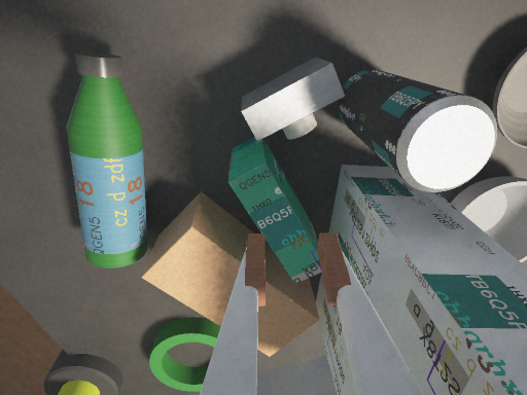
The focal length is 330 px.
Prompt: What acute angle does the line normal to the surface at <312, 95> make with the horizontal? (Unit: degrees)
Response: ~90°

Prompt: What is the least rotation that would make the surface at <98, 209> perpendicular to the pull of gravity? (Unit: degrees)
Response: ~3°

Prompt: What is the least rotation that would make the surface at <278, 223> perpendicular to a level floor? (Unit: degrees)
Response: ~90°

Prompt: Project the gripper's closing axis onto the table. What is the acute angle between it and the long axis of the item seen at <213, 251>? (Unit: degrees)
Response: ~45°

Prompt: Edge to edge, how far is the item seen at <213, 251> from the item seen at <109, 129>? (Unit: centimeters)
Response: ~0.5cm

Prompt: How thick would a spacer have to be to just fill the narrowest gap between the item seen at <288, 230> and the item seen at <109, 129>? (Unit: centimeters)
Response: ~7.3cm

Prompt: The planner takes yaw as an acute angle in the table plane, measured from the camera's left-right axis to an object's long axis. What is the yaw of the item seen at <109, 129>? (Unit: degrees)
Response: ~83°

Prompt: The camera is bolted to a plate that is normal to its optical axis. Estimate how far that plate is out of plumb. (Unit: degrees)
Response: ~63°

